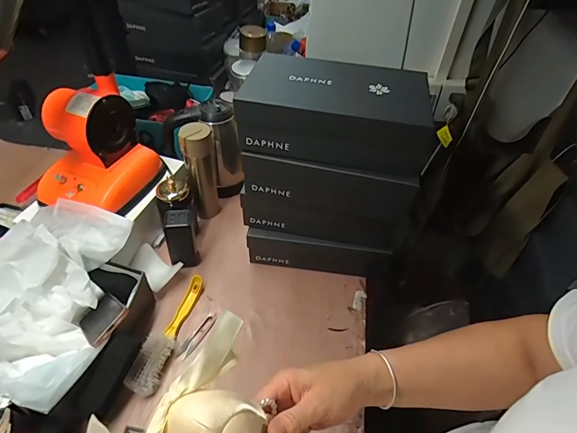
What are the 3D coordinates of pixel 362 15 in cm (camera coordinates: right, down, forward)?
(12.5, -34.0, 61.4)

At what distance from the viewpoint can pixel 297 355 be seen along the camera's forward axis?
0.681m

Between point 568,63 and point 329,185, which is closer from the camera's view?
point 329,185

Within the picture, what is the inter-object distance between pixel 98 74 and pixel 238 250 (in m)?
0.448

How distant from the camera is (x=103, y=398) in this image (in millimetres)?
584

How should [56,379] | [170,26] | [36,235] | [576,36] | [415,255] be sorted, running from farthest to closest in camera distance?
[170,26]
[415,255]
[576,36]
[36,235]
[56,379]

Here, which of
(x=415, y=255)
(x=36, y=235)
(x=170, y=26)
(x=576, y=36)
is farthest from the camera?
(x=170, y=26)

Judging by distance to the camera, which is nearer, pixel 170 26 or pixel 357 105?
pixel 357 105

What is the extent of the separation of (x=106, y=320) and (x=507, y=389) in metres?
0.636

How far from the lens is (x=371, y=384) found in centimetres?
35.8

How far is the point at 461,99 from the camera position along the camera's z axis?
0.786m

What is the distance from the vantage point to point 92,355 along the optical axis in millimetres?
561

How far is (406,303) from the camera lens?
1.079m

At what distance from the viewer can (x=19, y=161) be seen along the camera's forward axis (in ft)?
3.469

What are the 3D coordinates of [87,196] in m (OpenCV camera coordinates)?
(-0.391, -0.040, 0.706)

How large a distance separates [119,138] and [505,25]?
2.670 ft

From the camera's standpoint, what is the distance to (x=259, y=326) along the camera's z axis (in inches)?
28.23

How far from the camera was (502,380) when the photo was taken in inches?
13.98

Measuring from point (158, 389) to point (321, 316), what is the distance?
1.065 ft

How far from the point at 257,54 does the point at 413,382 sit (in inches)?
39.13

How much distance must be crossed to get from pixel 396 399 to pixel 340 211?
35.2cm

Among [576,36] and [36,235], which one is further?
[576,36]

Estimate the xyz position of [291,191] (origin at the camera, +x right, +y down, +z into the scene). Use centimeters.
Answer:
(0.5, -4.4, 65.1)
